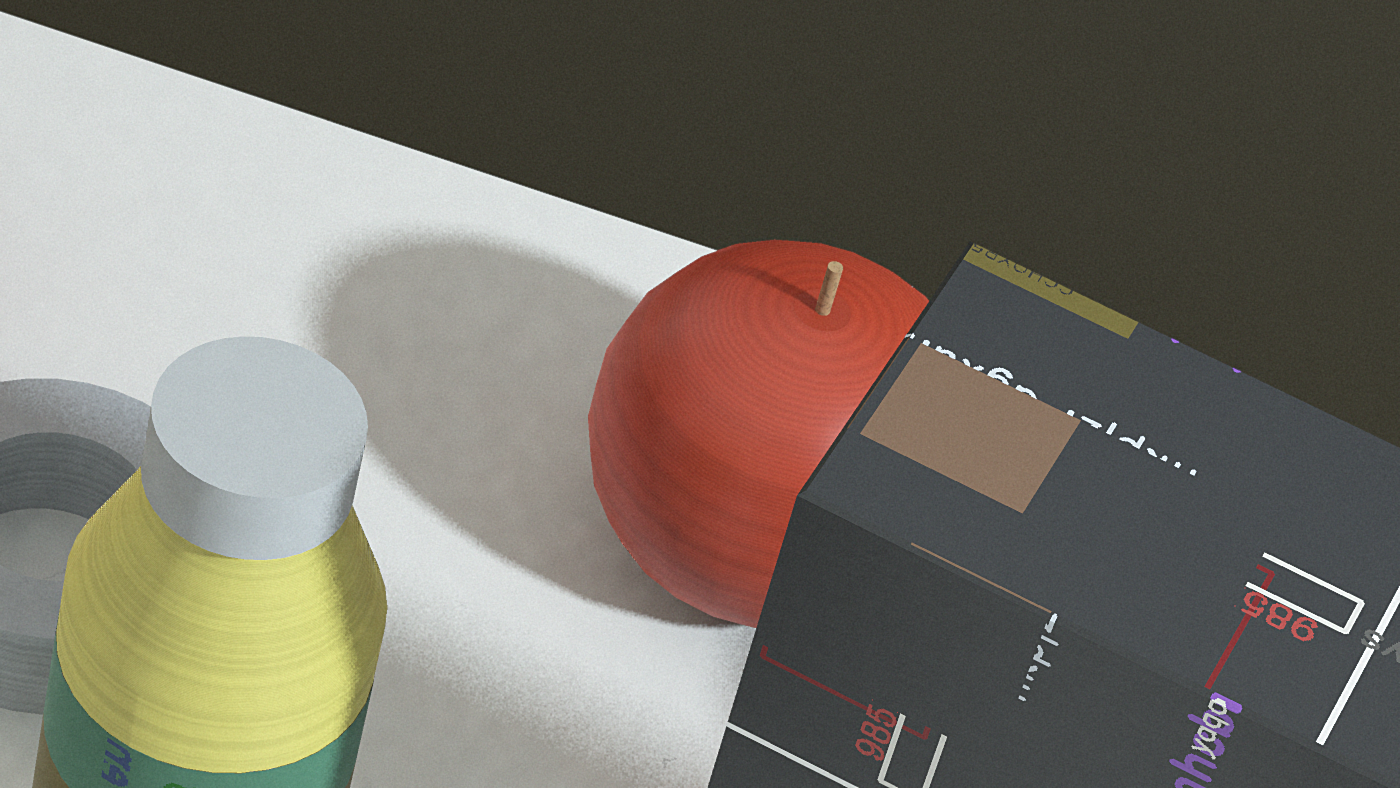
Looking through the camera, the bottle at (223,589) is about 69.8cm away.
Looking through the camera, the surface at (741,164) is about 124.6cm away.
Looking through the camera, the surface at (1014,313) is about 67.2cm away.
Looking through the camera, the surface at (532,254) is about 90.1cm away.
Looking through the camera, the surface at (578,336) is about 89.0cm away.
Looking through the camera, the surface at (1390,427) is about 124.8cm away.
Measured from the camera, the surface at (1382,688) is 63.8cm away.
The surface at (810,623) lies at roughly 65.7cm from the camera.
